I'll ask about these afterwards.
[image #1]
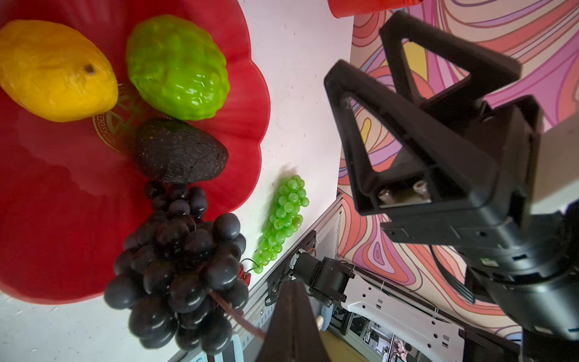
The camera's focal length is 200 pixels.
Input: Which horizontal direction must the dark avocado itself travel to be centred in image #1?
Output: right
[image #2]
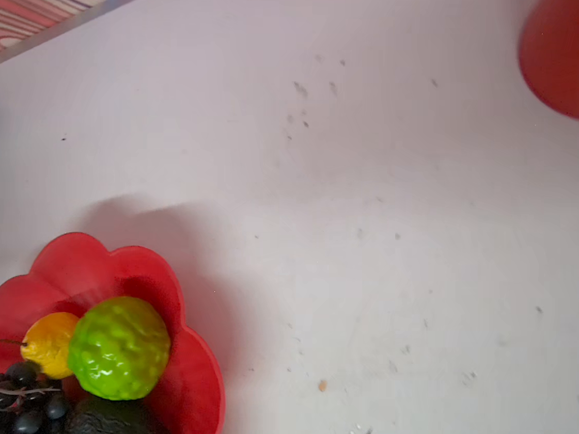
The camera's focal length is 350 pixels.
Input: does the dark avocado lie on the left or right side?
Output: left
